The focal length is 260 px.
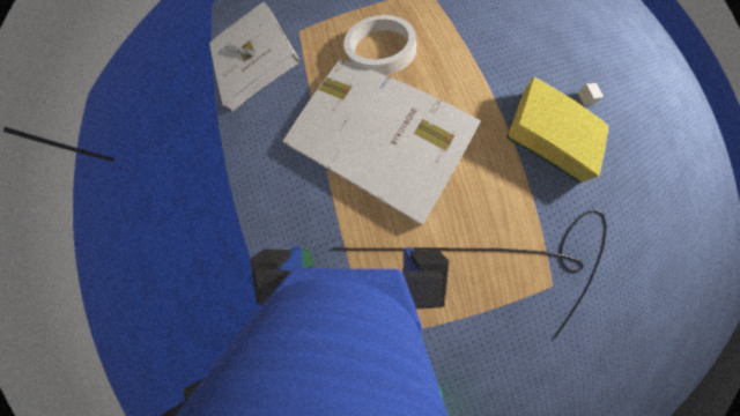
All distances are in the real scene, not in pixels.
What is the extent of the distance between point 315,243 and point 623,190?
1.341ft

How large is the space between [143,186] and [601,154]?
240.5cm

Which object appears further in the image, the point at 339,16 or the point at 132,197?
the point at 132,197

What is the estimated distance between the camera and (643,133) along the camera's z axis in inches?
8.31

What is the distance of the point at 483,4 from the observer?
0.28 meters

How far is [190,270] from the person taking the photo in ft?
4.17

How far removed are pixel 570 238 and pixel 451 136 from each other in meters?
0.18

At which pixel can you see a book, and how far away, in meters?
(383, 136), 0.268 meters

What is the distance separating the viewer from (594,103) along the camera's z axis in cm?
22.9

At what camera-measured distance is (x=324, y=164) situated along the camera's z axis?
0.914ft

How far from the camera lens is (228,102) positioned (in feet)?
1.04

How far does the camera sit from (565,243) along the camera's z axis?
232 millimetres

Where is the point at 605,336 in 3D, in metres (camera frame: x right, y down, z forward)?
(0.309, 0.169, 0.203)

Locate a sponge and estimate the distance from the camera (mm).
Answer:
(559, 131), 208 mm

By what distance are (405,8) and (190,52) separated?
2.27 meters

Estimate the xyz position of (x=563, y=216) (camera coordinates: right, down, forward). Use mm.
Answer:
(223, 10, 236)

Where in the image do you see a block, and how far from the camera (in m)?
(590,94), 0.216 m

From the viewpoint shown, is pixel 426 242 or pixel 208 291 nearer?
pixel 426 242

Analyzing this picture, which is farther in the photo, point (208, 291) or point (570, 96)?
point (208, 291)

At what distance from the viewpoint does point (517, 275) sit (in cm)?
24.1
